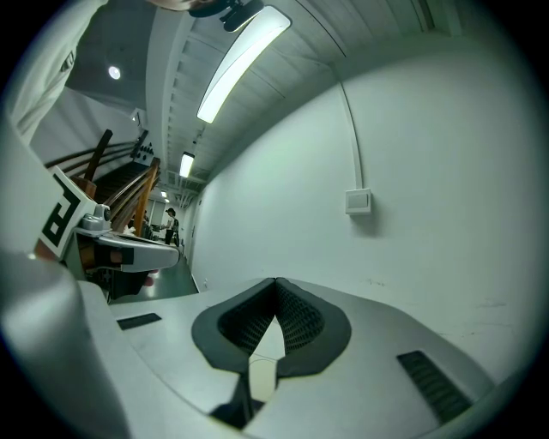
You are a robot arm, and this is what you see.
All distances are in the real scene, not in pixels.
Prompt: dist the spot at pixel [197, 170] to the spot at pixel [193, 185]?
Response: 0.86 m.

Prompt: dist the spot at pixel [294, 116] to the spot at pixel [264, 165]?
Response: 0.45 m.

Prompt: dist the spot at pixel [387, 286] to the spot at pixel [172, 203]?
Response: 5.98 m.

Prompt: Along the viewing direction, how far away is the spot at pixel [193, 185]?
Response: 3.44 m.

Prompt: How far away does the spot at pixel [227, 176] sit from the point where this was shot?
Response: 1.67 m.

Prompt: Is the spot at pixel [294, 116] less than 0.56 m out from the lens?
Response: No.

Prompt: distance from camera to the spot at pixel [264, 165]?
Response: 0.98 m.

